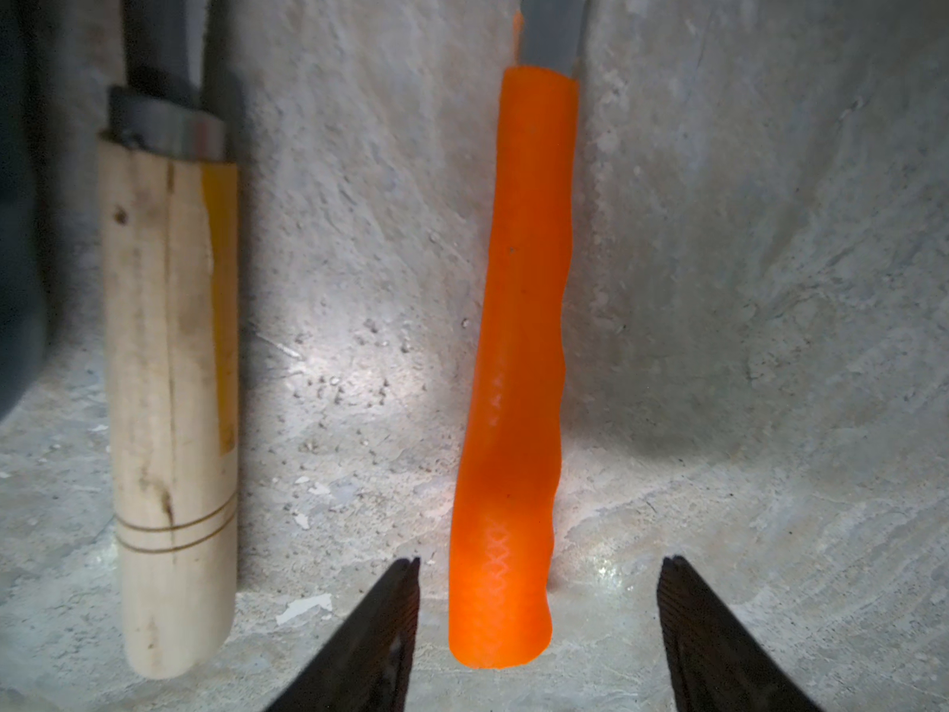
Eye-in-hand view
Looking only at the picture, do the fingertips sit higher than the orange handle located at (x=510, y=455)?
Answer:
no
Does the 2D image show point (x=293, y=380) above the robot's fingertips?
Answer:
yes
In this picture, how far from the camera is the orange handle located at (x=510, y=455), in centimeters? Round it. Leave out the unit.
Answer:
9
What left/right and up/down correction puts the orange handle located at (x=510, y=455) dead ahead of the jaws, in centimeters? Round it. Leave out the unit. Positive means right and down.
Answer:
[-1, -3]
